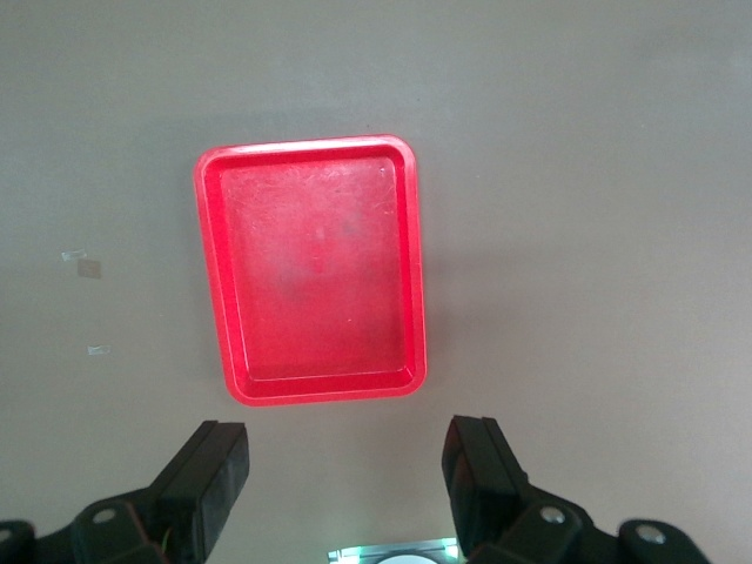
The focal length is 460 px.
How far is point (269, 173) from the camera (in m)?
0.561
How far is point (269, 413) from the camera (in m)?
0.637
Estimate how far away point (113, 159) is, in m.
0.556
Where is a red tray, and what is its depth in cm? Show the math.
Pixel: (309, 222)
Endpoints: (302, 141), (322, 400)
Size in the image = sqrt((322 - 302)^2 + (400 - 141)^2) = 260 px
True size ≈ 32.9 cm
Depth = focal length * true size / size in the image = 460 * 32.9 / 260 = 58.2 cm
